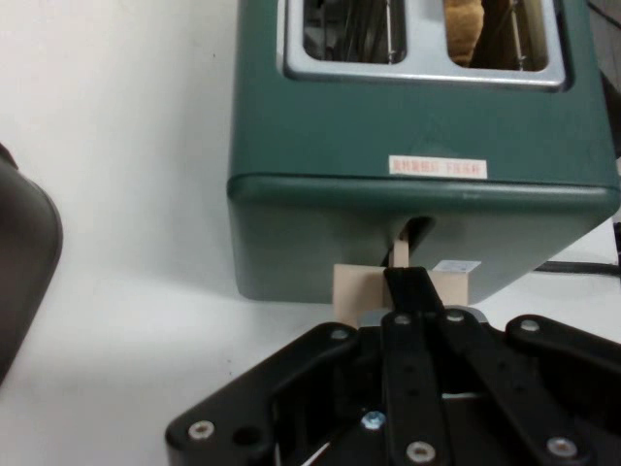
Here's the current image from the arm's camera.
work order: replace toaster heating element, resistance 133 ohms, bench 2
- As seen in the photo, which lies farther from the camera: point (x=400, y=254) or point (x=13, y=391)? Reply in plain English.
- Point (x=13, y=391) is the more distant one.
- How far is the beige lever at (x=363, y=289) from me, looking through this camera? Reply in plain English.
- Depth: 8 in.
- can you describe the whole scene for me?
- a black gripper is at the beige lever on the front of a dark green toaster, which sits on a white surface. there's a piece of bread in the right slot, and the left one looks empty. part of a dark, rounded object shows at the left edge.
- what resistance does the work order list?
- 133 ohms
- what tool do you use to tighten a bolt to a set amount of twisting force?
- a torque wrench
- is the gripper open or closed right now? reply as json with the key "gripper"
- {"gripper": "closed"}
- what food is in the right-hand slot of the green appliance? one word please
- bread
